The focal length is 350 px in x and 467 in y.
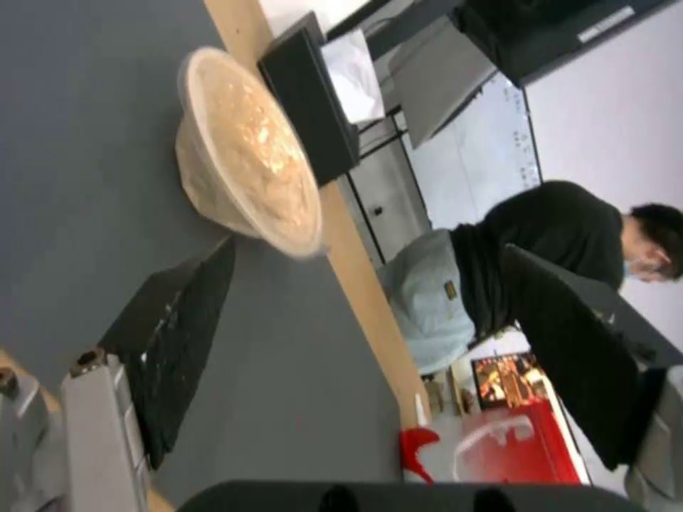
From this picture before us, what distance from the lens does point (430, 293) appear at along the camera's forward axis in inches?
50.09

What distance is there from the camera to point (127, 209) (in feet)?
0.857

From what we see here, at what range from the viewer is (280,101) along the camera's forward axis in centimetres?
57.4

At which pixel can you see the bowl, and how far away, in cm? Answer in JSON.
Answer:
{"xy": [246, 152], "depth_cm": 37.6}

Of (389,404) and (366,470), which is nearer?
(366,470)

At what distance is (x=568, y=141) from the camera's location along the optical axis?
8.888ft

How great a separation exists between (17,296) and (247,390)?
0.187m

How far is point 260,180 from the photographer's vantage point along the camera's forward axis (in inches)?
15.46

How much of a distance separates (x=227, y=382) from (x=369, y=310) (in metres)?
0.483

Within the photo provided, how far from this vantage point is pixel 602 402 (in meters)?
0.084

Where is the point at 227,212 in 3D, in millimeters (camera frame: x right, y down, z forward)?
(-97, -30, 296)

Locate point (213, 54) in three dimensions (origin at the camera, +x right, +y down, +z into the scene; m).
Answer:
(-0.111, -0.133, 0.299)

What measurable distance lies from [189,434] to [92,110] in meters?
0.196

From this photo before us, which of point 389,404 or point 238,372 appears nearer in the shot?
point 238,372

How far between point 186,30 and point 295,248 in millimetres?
236

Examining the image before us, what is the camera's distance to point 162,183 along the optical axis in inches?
11.82

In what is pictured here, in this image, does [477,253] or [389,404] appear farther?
[477,253]

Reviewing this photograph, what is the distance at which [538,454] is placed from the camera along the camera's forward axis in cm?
51.5
